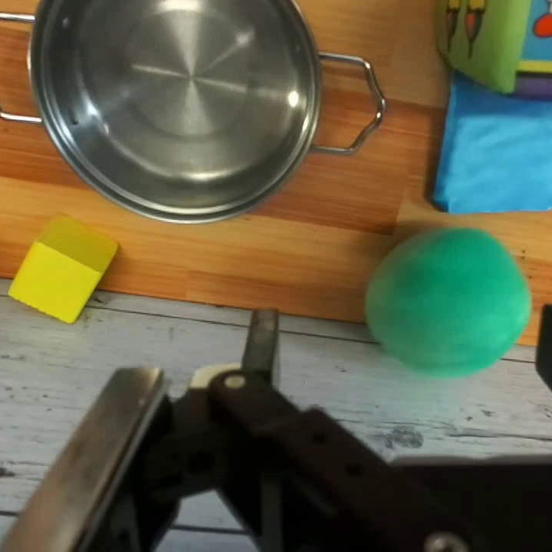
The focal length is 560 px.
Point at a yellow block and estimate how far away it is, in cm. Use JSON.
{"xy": [63, 267], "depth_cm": 23.2}
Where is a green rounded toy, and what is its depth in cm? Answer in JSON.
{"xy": [449, 303], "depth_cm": 21.9}
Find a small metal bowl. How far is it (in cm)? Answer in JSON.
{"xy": [180, 100], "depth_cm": 22.3}
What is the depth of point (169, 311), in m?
0.26
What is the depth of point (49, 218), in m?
0.25
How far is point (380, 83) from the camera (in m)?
0.23
